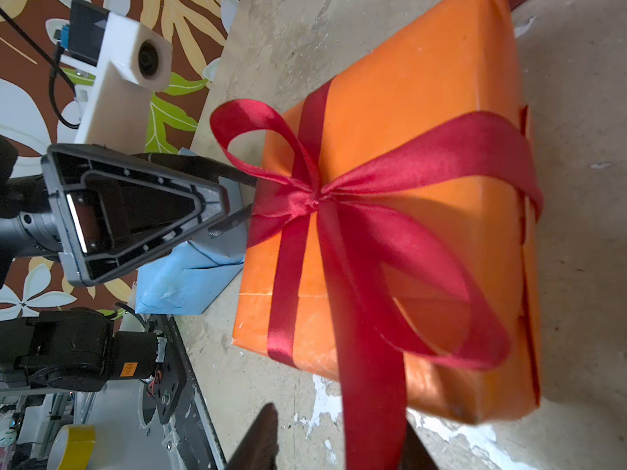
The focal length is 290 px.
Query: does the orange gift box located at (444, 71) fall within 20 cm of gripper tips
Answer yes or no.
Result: Yes.
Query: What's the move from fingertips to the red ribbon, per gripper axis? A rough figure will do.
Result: Right 1 cm, up 5 cm, forward 3 cm.
